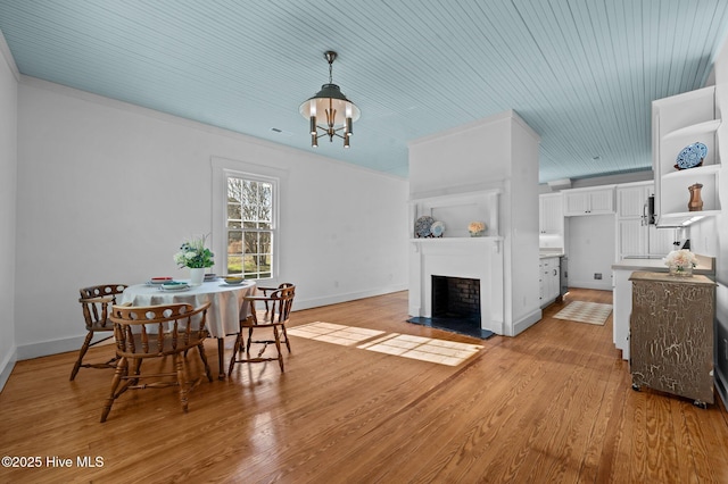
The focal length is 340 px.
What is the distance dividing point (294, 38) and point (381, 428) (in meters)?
3.10

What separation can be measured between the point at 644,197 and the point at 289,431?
859 cm

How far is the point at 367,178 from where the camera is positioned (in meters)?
7.61

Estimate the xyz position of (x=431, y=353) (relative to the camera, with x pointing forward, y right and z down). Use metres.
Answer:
(3.70, 0.75, 1.24)

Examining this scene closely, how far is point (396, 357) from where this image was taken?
3.59m

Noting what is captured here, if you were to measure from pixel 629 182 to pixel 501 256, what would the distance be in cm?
575

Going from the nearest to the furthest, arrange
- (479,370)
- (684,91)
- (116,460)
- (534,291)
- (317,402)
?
1. (116,460)
2. (317,402)
3. (479,370)
4. (684,91)
5. (534,291)

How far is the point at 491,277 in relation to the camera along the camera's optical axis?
4.55 m

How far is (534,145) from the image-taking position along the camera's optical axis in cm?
515

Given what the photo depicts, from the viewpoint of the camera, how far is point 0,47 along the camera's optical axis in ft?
9.34

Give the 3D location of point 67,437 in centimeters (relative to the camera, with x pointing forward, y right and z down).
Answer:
(209, -185, 122)

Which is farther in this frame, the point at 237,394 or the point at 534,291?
the point at 534,291

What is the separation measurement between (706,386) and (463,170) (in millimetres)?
3404

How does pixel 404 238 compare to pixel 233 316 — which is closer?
pixel 233 316

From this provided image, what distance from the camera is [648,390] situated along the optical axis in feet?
8.98

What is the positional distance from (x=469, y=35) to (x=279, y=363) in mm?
3430

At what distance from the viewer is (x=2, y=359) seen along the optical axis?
9.87ft

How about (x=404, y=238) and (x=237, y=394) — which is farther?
(x=404, y=238)

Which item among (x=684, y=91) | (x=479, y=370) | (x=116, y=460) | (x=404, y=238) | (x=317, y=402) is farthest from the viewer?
(x=404, y=238)

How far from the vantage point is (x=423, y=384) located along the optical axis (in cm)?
288

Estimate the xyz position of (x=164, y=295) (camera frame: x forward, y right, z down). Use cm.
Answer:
(278, -165, 45)

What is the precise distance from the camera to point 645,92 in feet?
12.9

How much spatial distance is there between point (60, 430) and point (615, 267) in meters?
4.82
